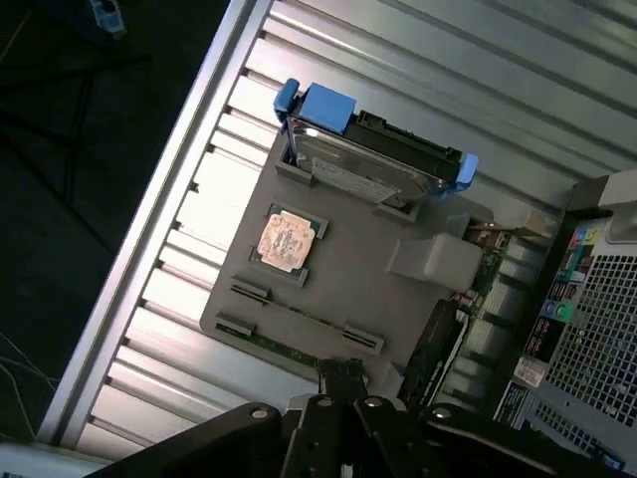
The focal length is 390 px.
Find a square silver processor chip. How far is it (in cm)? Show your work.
Position in the image: (289, 234)
Edges: (275, 267), (297, 216)
Apparent span = √((297 - 275)² + (267 - 216)²) = 56 px
Physical span ≈ 4.9 cm
Depth = focal length × physical span / apparent span = 390 × 4.9 / 56 = 34.1 cm
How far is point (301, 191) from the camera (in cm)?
36.1
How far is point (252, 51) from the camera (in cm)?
36.8
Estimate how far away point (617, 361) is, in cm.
25.9
